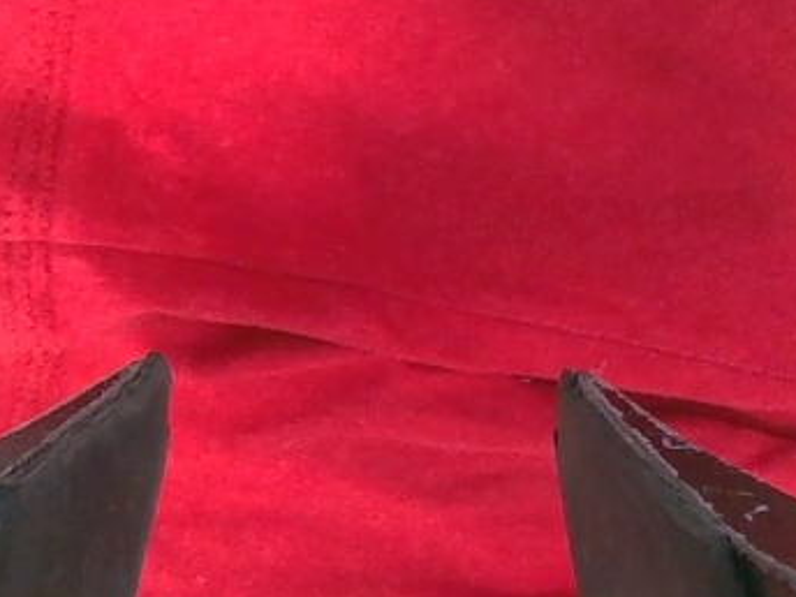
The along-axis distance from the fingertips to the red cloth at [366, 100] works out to 6.9 cm.
